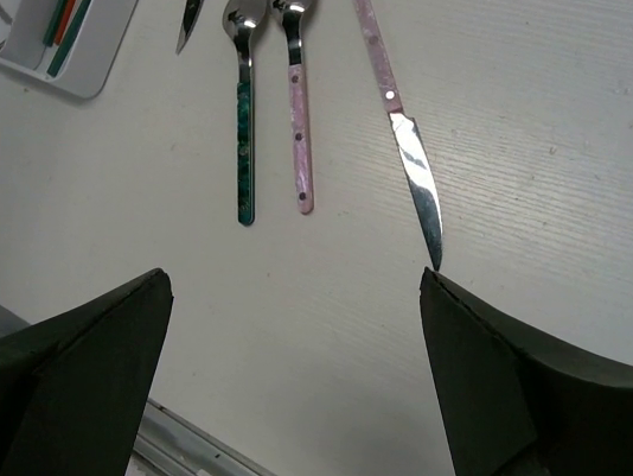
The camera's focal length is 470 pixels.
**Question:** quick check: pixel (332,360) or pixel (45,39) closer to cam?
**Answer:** pixel (332,360)

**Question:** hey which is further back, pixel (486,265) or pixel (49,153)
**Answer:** pixel (49,153)

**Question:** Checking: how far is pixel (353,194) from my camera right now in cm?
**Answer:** 34.5 centimeters

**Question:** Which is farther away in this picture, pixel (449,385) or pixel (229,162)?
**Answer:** pixel (229,162)

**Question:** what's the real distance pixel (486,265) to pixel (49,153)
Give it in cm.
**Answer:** 41.4 centimeters

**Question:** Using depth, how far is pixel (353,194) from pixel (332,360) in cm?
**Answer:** 12.2 centimeters

